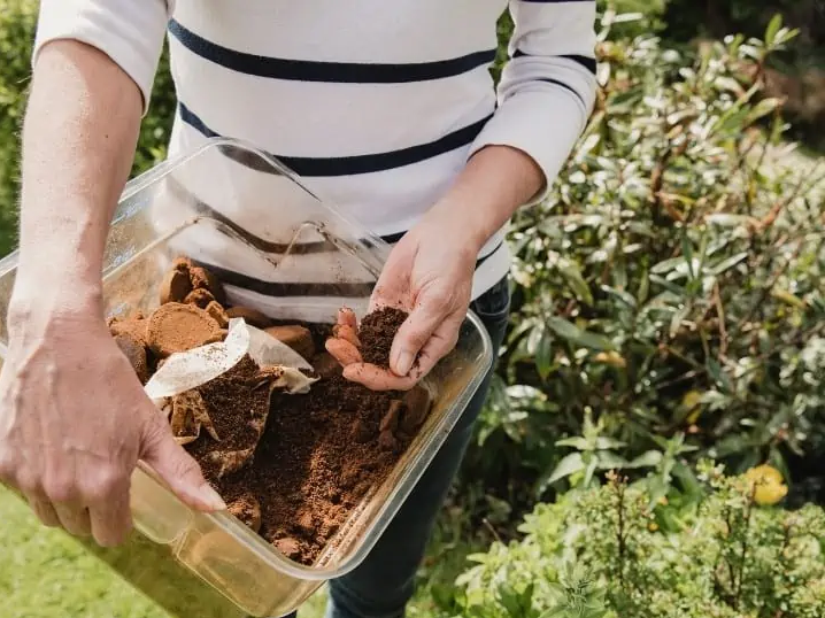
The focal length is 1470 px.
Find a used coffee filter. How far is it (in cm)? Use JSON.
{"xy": [210, 368], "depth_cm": 97.6}
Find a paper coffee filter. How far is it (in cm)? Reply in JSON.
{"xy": [226, 360], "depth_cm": 98.7}
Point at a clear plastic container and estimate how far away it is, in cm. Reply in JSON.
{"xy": [272, 254], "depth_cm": 112.5}
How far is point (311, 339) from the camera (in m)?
1.085
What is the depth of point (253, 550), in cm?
90.1
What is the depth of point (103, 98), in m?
0.933
